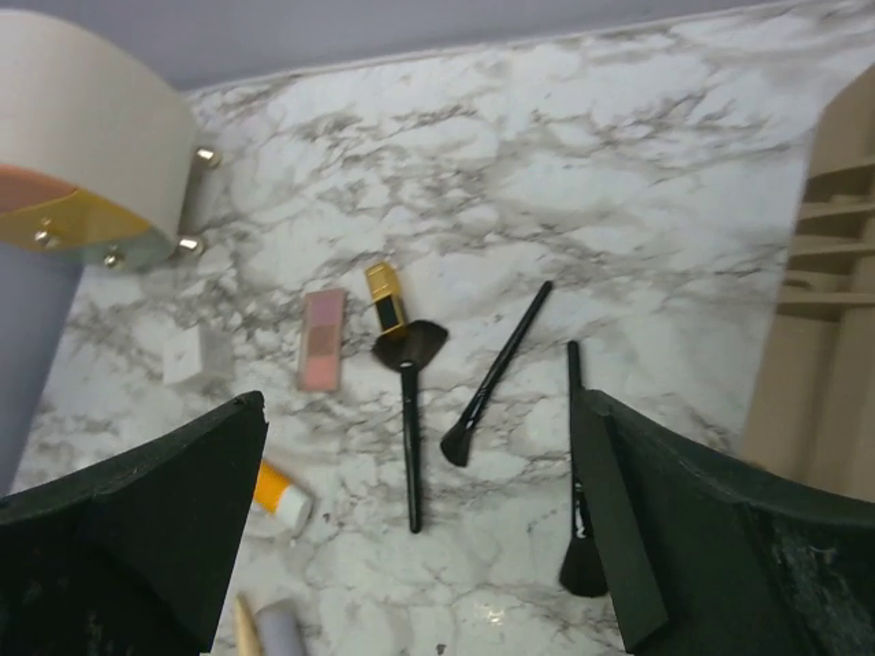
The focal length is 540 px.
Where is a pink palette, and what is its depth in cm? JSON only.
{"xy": [323, 306], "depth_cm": 55.5}
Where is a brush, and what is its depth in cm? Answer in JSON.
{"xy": [457, 440], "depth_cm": 45.8}
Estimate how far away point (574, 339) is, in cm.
44.5
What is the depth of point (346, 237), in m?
0.577
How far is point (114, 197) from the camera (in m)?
0.529
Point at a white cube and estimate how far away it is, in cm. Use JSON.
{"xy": [198, 356], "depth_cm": 55.9}
